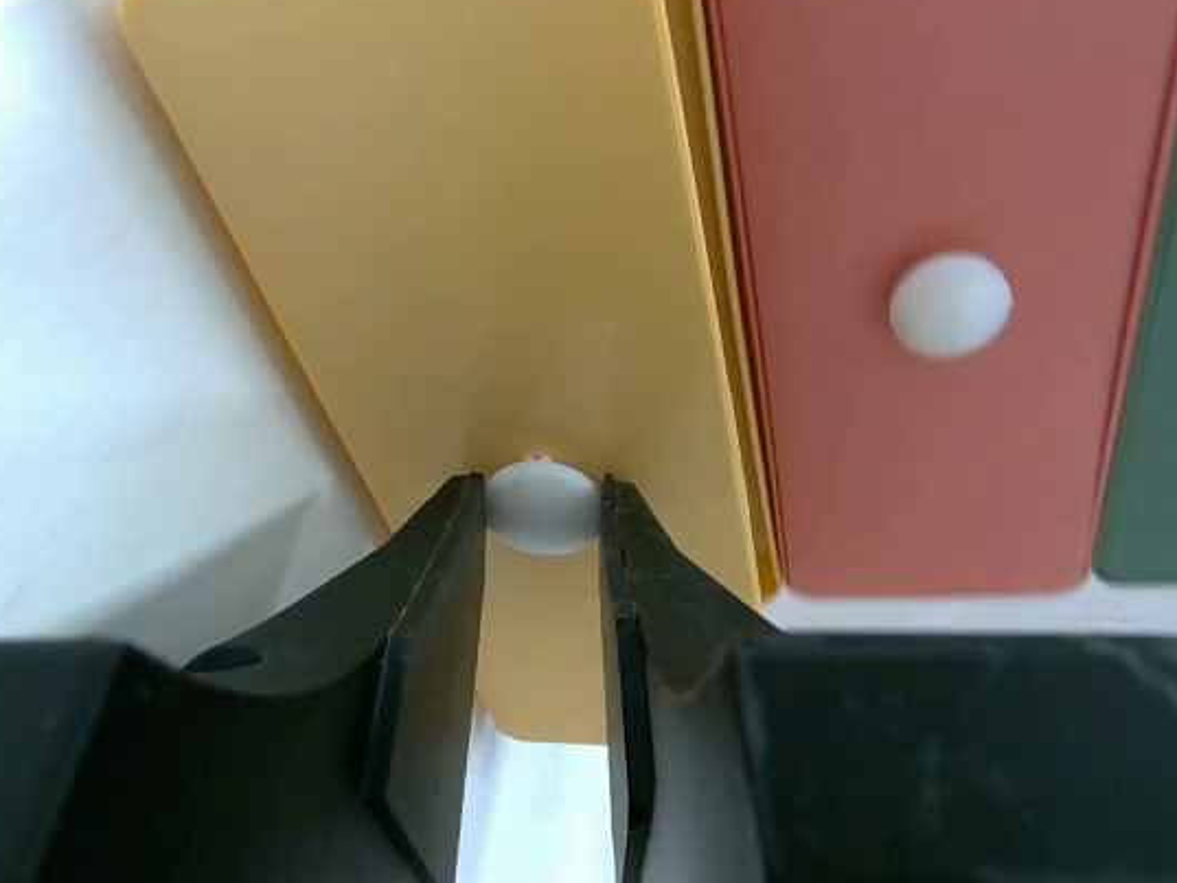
A gripper closing on the white knob @ (952, 303) needs an opening of about 2.2cm.
